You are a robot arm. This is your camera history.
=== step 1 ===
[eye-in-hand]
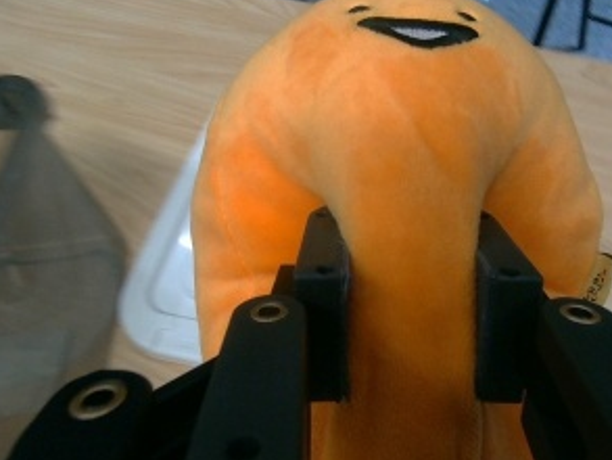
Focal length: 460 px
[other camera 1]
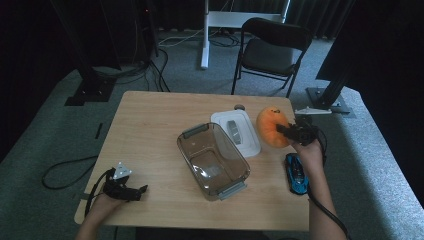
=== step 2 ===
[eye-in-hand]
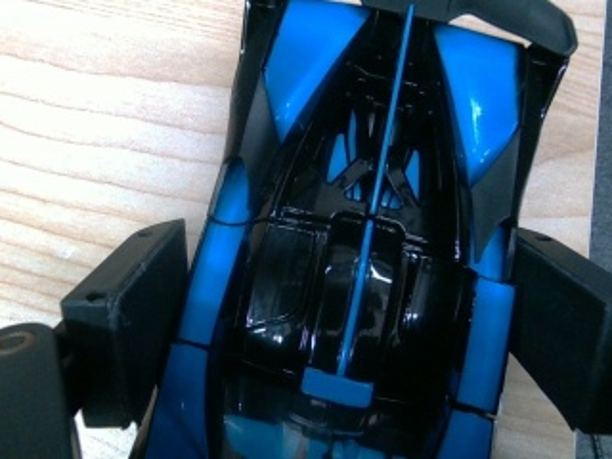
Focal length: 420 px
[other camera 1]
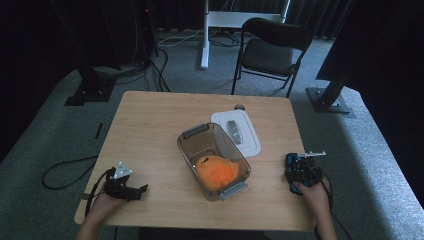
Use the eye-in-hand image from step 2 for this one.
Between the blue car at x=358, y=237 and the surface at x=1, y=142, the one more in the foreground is the blue car at x=358, y=237.
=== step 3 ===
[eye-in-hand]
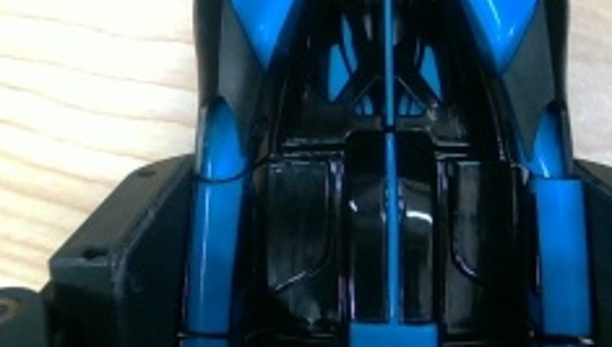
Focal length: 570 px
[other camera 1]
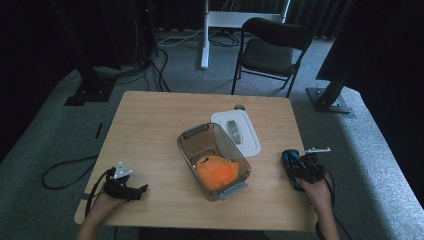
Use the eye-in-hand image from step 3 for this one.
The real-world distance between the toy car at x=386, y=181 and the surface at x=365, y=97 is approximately fourteen millimetres.
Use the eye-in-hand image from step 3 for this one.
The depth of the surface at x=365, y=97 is ninety millimetres.
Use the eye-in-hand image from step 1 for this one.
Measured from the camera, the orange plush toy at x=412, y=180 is seventy-nine millimetres away.
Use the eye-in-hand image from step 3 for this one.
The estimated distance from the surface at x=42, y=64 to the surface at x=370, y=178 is one hundred four millimetres.
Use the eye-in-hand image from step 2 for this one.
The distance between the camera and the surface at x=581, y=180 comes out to one hundred fifteen millimetres.
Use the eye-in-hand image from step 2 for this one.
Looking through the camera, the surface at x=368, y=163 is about seventy-nine millimetres away.
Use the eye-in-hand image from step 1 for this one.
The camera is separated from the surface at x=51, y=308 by three hundred twenty-four millimetres.
